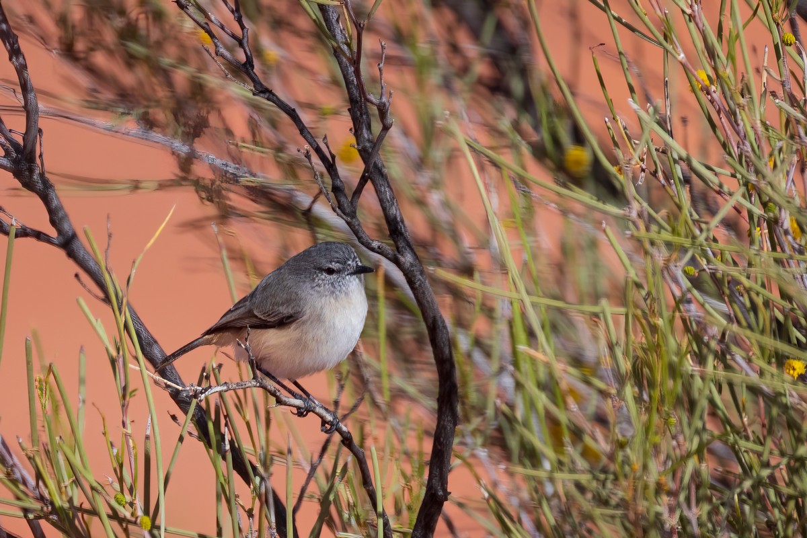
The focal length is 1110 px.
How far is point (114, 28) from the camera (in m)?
0.48
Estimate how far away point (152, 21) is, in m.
0.48
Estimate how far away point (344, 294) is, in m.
0.45
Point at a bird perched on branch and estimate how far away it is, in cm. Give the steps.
Pixel: (296, 316)
Opposite edges: (157, 369), (372, 271)
Size in pixels = sqrt((372 - 157)^2 + (369 - 271)^2) = 236 px
Real size: about 9.6 cm
Depth = focal length * real size / size in pixels = 1110 * 9.6 / 236 = 45.2 cm
